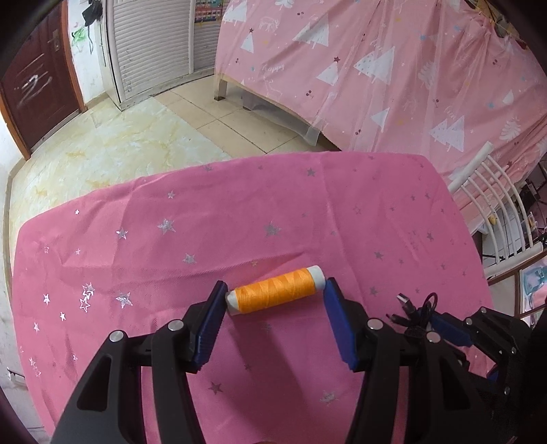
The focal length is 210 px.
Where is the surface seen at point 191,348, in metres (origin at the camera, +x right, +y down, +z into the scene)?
(-0.032, 0.045, 0.068)

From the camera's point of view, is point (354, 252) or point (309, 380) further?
point (354, 252)

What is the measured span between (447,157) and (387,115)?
0.388 meters

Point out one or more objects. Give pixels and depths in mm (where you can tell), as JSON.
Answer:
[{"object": "orange thread spool", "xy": [276, 294]}, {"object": "white chair", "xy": [489, 191]}, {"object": "pink star-print tablecloth", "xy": [239, 212], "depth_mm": 156}, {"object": "tiled floor", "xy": [120, 143], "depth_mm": 1084}, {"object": "pink tree-print curtain", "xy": [393, 75], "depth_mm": 663}]

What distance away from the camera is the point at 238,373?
4.21 inches

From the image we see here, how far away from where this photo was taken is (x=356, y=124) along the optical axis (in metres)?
0.926

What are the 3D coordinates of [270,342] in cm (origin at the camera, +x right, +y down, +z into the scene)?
(-0.2, 7.0, 12.0)

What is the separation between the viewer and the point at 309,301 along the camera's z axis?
0.447 feet

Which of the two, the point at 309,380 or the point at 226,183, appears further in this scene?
the point at 226,183

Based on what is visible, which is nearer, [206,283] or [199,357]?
[199,357]

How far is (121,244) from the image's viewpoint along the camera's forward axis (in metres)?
0.125

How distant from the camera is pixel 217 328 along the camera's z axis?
0.094 meters

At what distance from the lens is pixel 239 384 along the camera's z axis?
104mm

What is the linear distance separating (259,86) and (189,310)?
4.646 ft

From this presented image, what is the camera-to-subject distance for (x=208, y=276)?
5.14 inches

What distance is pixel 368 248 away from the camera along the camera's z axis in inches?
6.52

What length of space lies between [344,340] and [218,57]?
1745 mm

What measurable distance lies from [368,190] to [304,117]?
1084 millimetres
